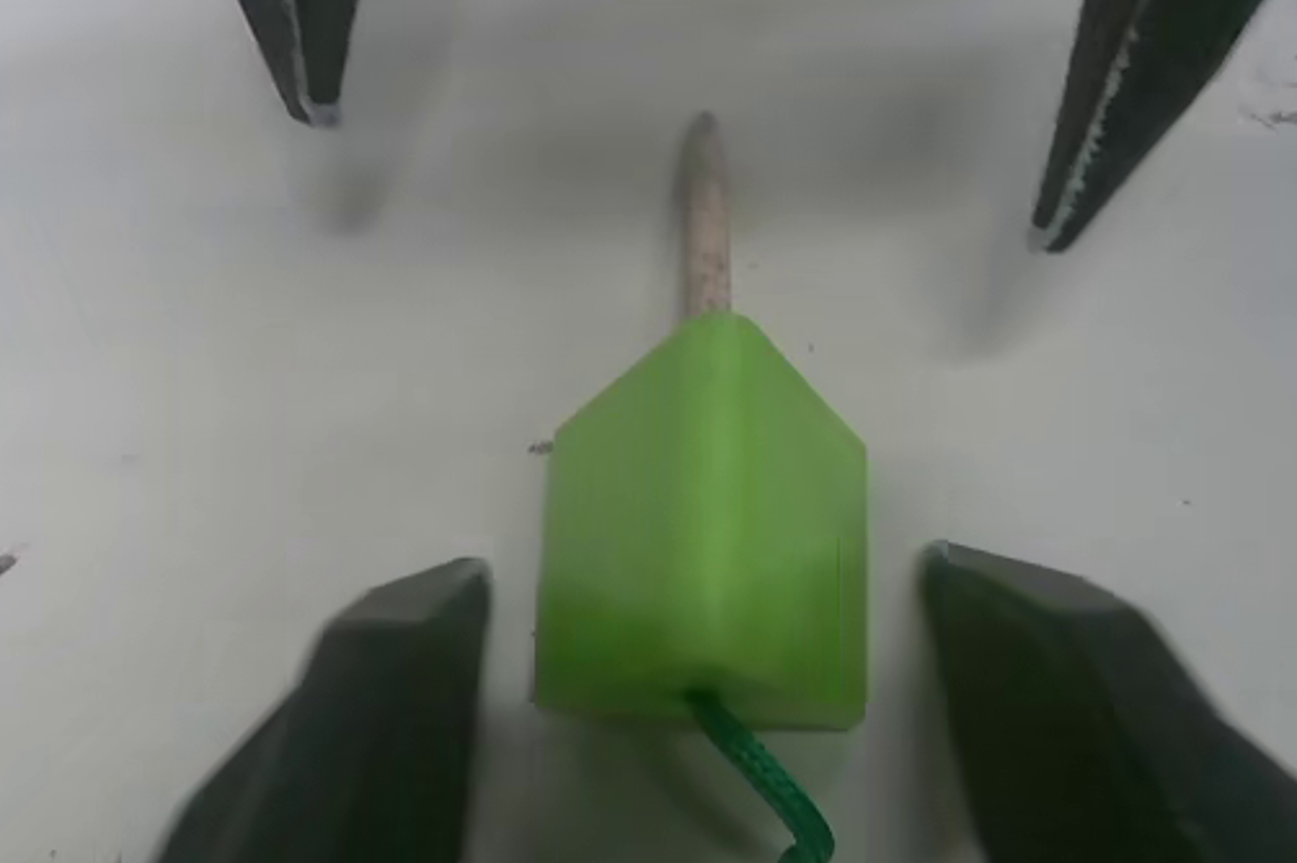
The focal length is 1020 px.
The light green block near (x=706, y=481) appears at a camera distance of 3 in.
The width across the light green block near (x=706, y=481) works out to 1 in.
